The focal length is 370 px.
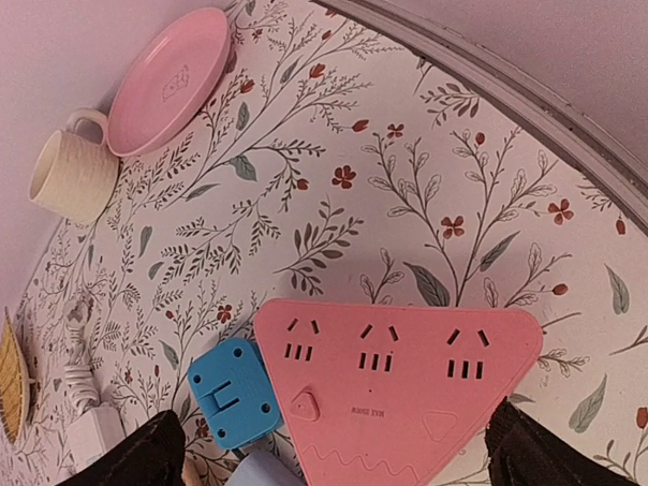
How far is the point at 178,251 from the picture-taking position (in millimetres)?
295

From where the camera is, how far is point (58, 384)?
1.183ft

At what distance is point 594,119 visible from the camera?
0.20m

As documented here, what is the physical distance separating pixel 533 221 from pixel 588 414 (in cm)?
10.7

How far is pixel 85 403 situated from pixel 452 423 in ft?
1.12

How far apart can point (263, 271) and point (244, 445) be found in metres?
0.12

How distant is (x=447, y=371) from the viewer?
145 millimetres

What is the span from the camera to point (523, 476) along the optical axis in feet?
0.24

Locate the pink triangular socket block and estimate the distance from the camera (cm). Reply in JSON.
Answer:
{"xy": [400, 394], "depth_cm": 15.0}

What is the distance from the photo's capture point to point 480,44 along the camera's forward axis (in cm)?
25.9

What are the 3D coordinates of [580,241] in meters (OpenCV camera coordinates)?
(0.135, -0.001, 0.159)

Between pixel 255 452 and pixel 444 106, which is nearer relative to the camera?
pixel 255 452

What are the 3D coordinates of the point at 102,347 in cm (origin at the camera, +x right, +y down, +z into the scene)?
(-23.2, 10.8, 32.4)

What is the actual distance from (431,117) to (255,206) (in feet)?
0.46

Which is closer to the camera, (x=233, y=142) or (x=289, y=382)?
(x=289, y=382)

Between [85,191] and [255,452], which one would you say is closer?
[255,452]

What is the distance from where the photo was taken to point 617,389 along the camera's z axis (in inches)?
5.15

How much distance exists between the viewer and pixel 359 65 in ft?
0.84
